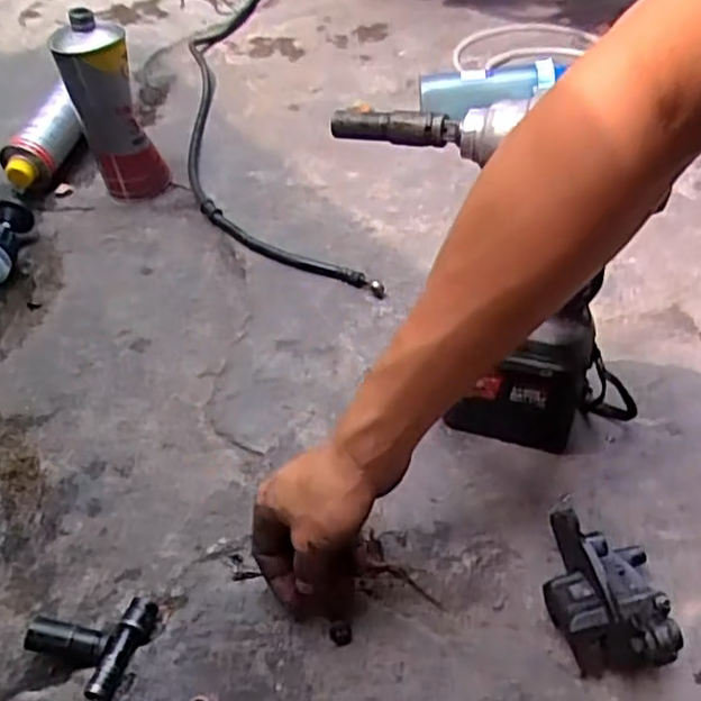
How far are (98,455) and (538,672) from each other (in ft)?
1.32

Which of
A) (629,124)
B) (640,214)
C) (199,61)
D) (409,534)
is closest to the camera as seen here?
(629,124)

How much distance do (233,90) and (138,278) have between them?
39.0 centimetres

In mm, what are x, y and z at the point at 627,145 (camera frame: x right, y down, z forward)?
(115, -85, 311)

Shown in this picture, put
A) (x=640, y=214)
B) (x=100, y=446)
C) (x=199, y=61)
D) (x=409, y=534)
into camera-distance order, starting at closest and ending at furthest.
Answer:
(x=640, y=214) < (x=409, y=534) < (x=100, y=446) < (x=199, y=61)

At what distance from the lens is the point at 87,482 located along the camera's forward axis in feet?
2.04

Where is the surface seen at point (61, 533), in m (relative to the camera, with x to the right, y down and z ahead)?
(-0.238, 0.150, 0.588)

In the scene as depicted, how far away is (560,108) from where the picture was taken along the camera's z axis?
0.33 meters

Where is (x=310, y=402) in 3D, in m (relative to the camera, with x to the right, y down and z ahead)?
(-0.037, 0.048, 0.666)

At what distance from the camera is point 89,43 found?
0.75m

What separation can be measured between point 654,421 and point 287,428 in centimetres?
31.5

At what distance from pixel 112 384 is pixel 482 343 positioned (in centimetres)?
42.2

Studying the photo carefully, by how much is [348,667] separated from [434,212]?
20.58 inches

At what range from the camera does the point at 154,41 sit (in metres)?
1.15

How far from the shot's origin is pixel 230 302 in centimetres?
76.5

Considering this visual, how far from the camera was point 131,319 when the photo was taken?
0.75m

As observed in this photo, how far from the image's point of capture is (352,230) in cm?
83.1

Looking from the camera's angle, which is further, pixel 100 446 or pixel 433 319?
pixel 100 446

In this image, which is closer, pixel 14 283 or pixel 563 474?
pixel 563 474

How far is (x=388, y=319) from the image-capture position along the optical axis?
733mm

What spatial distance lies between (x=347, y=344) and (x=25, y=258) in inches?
15.73

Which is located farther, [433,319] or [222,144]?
[222,144]

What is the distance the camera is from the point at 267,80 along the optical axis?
1.07 meters
